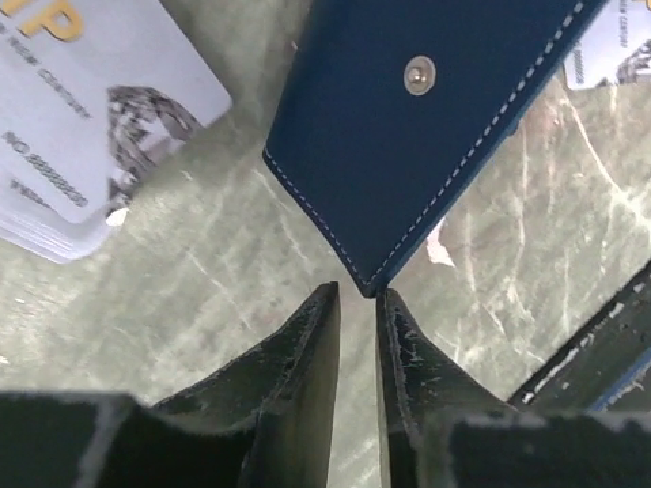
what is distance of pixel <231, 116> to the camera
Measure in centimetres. About 17.6 centimetres.
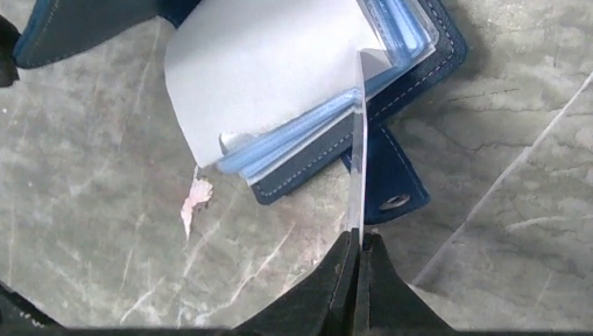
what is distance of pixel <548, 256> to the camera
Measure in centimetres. About 15.3 centimetres.
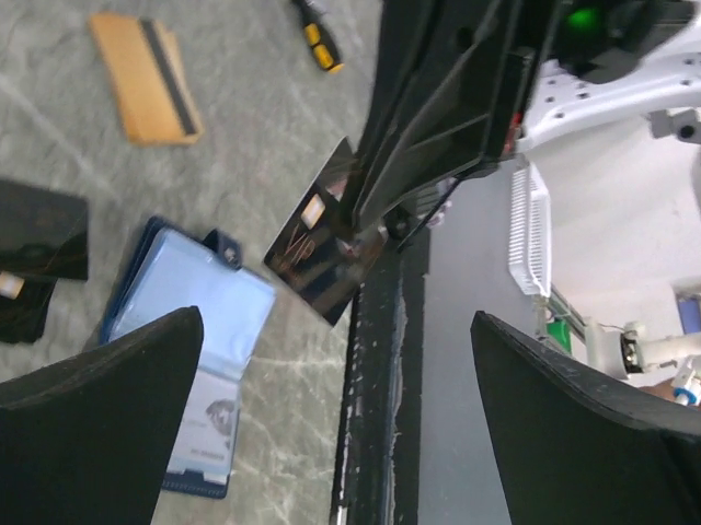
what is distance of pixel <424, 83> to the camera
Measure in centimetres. About 18.4 centimetres.
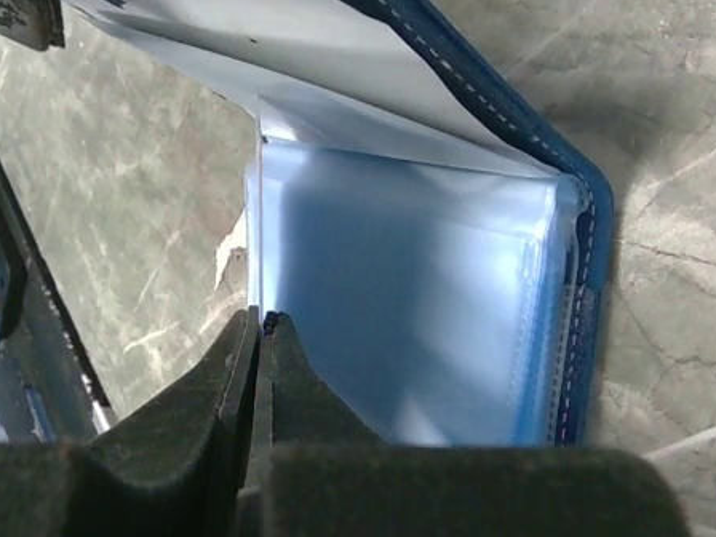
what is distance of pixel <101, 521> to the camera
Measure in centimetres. About 3.8 centimetres.
